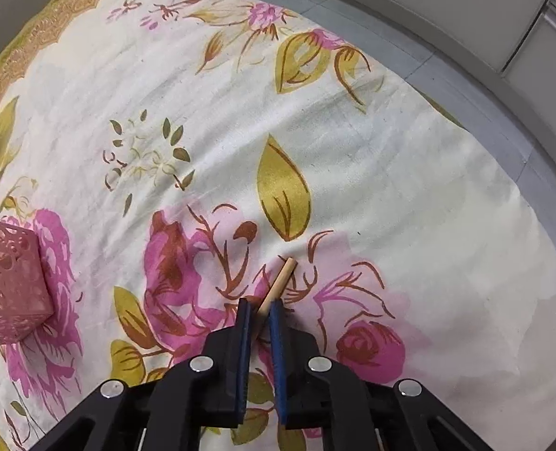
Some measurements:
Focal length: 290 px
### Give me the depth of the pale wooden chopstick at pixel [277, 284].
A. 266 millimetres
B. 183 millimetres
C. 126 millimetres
C

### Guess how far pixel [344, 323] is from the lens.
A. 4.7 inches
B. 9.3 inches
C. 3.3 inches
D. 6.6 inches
A

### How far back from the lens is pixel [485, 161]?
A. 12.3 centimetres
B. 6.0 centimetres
A

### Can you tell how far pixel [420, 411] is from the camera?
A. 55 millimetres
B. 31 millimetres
A

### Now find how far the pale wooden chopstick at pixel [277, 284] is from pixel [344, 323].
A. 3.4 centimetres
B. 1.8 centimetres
A

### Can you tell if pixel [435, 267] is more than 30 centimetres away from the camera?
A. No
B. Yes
A

